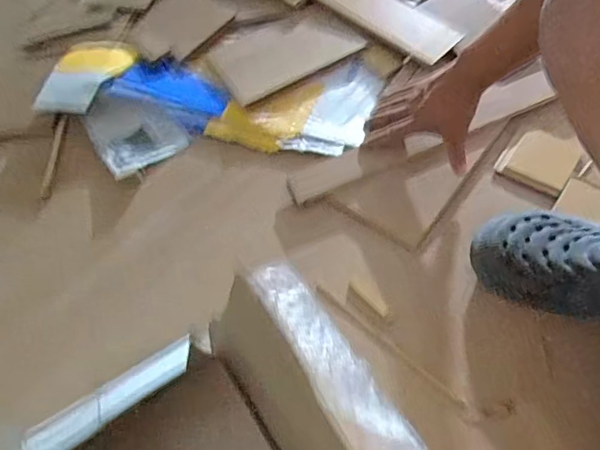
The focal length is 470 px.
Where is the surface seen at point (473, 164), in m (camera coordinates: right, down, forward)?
(0.250, -0.088, 0.676)

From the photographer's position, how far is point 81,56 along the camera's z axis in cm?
85.3

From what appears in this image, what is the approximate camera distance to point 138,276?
27.75 inches

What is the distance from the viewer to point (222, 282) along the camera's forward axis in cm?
67.2

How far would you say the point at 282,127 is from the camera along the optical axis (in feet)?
2.456

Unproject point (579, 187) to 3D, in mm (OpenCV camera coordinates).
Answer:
(392, -52, 657)

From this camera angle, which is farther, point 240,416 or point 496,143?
point 496,143

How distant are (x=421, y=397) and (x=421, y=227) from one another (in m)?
0.228

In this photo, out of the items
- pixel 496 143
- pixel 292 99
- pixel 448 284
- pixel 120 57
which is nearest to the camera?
pixel 448 284

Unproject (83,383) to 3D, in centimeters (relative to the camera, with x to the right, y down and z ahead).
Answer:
(-31.7, 23.1, 68.6)

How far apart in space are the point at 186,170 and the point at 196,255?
137 millimetres

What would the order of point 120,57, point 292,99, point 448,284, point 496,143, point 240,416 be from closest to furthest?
point 240,416 → point 448,284 → point 496,143 → point 292,99 → point 120,57

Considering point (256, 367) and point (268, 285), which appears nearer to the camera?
point (268, 285)

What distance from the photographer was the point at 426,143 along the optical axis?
0.678 m

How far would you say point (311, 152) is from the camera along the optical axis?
73.4cm

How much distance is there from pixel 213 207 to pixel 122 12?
53.7cm

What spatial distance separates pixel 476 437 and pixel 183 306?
16.65 inches

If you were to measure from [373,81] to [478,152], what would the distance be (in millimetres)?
213

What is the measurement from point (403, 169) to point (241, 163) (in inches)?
9.72

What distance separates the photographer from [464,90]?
2.063 feet

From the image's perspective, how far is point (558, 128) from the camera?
690mm

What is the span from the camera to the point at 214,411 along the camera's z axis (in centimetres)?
55.0

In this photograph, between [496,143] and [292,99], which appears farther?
[292,99]
